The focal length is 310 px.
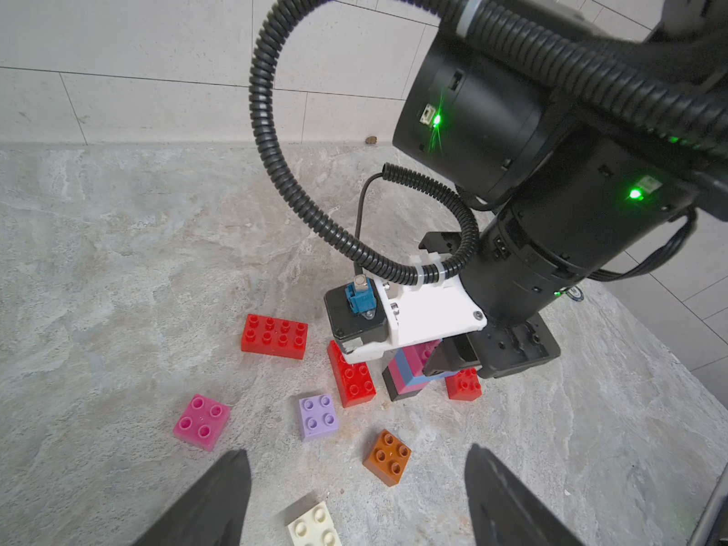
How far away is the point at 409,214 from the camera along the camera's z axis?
0.520 m

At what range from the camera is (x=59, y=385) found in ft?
0.780

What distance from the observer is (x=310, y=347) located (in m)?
0.322

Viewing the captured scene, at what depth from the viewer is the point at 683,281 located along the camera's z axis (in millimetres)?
564

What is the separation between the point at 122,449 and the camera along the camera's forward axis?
225 mm

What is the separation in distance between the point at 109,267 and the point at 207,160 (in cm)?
20.7

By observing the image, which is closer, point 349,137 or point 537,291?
point 537,291

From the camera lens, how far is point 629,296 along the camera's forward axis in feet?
2.054

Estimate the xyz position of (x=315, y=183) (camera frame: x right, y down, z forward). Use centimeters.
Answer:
(-7.9, -13.3, 49.5)

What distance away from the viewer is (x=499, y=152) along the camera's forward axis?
13.2cm

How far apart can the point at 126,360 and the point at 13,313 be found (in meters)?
0.103

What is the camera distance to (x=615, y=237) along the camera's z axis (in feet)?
0.454

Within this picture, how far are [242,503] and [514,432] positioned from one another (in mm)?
338

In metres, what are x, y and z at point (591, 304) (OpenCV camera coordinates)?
(0.392, 0.052, 0.532)

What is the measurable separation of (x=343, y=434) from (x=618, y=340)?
0.482 meters

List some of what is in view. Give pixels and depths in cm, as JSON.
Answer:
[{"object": "orange-brown brick", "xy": [387, 456], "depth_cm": 26.4}, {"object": "cream brick", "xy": [315, 525], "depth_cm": 22.1}]

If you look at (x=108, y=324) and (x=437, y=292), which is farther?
(x=108, y=324)

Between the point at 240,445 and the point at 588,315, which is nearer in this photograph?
the point at 240,445
